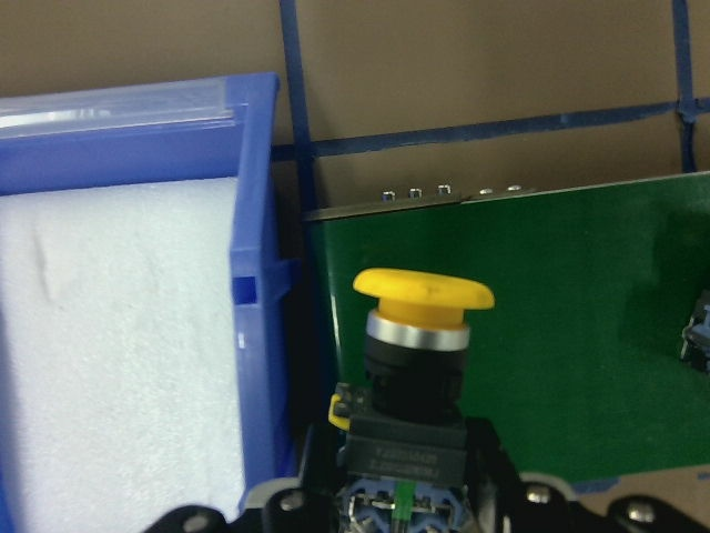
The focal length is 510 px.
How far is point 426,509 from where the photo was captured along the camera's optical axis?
0.448 feet

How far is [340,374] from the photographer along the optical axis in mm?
244

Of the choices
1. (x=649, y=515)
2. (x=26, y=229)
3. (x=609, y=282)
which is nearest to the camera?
(x=649, y=515)

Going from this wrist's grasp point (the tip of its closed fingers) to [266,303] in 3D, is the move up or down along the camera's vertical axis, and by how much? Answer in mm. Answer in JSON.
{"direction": "up", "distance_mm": 42}

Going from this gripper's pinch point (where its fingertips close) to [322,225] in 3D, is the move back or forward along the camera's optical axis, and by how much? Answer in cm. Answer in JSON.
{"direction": "forward", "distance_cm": 7.8}

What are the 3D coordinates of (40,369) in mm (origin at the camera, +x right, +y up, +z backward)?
(-185, -59, -299)

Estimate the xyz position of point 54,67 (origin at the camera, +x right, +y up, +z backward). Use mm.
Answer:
(-180, 119, -304)

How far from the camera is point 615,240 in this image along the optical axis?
0.25m

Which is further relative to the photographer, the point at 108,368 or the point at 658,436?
the point at 108,368

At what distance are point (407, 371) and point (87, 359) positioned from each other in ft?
0.77

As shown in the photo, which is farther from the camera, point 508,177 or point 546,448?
point 508,177

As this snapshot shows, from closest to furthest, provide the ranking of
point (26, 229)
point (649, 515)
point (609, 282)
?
point (649, 515) → point (609, 282) → point (26, 229)

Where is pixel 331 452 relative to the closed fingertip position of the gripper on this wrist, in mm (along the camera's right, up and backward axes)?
(-20, 7, 19)

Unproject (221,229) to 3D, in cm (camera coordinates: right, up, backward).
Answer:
(-7.9, 2.3, -29.8)

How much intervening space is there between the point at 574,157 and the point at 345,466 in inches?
9.89

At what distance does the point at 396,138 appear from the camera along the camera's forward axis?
0.31 meters

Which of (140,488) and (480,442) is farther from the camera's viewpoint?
(140,488)

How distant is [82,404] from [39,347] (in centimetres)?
4.2

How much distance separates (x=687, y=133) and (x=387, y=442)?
0.955ft

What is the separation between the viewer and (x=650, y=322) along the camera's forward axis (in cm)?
25.2

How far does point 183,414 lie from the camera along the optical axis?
0.30 m

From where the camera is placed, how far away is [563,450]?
25.6cm

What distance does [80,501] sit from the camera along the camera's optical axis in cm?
30.4

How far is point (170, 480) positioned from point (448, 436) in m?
0.23

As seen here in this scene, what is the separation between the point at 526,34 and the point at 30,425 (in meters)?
0.37

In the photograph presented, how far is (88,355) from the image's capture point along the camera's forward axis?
29.8cm

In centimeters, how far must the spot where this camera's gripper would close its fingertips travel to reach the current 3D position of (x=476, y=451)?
3.3
